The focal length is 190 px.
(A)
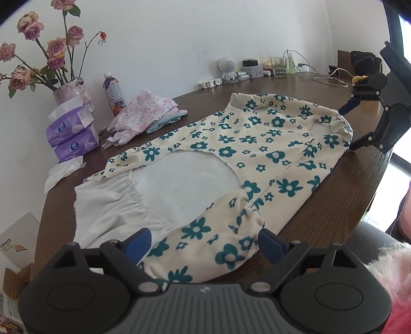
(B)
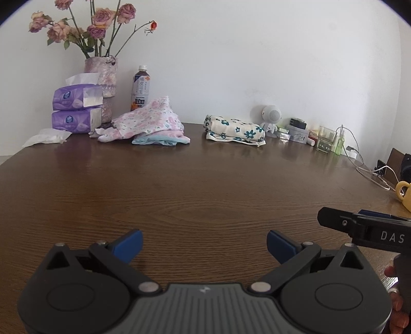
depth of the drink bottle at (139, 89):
57.8 centimeters.
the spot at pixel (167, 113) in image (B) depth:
46.2 centimeters.
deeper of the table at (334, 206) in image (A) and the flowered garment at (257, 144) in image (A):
The flowered garment.
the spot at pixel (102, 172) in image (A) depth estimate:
33.0 centimeters.
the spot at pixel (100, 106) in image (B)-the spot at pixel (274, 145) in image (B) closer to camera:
The spot at pixel (100, 106) in image (B).
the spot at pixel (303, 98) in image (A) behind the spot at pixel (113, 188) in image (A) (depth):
20.0 centimeters.
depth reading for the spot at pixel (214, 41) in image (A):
72.3 centimeters.
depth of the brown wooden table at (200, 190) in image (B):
27.5 centimeters.
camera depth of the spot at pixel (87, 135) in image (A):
46.4 centimeters.
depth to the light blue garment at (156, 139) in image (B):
41.8 centimeters.
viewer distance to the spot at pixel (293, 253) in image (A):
8.1 centimeters.
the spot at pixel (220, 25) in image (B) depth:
55.6 centimeters.
